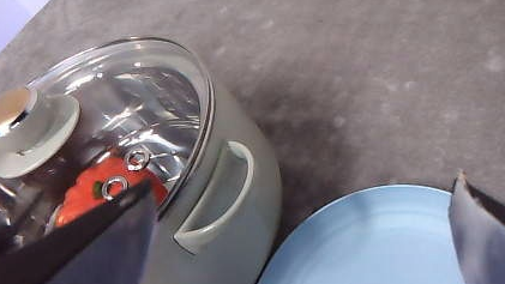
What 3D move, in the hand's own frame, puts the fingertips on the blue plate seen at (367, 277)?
46 millimetres to the right, 193 millimetres down and 196 millimetres forward
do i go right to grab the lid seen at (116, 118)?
nope
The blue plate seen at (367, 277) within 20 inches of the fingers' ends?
yep
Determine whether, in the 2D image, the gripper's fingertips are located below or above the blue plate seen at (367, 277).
above
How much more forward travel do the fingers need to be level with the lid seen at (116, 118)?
about 323 millimetres
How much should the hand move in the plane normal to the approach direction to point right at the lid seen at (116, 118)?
164 millimetres to the left and 125 millimetres down
